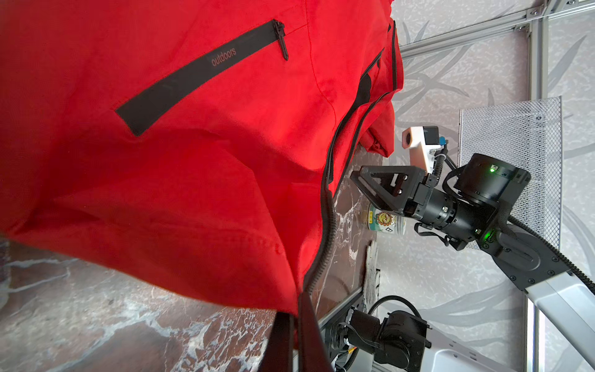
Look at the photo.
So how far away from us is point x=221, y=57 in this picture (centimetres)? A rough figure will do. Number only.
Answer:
16
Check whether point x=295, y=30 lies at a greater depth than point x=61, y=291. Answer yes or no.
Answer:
Yes
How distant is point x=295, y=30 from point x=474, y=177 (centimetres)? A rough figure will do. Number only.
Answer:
31
